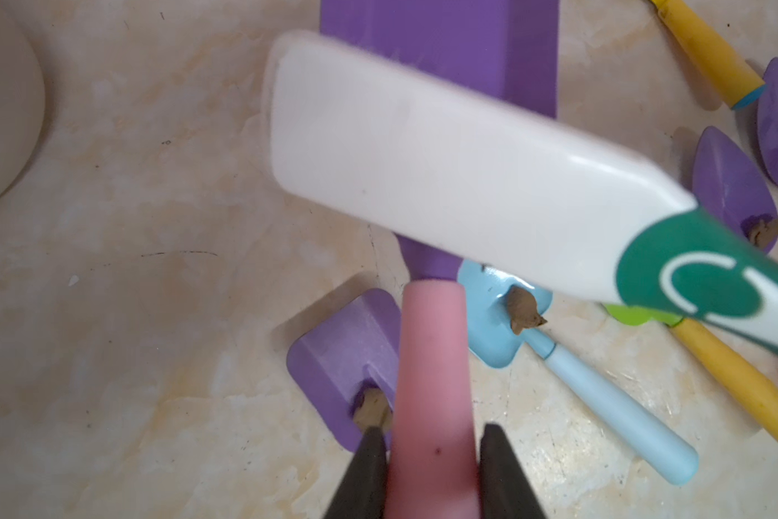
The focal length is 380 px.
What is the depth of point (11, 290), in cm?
23.4
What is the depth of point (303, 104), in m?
0.08
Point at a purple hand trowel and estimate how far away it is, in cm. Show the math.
Position in the image: (730, 189)
Endpoints: (698, 143), (756, 224)
Size in pixels = sqrt((756 - 698)^2 + (224 - 143)^2) = 100 px
Real size ≈ 7.5 cm
Depth = focal length * real size / size in pixels = 380 * 7.5 / 100 = 28.5 cm
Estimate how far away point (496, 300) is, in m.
0.26
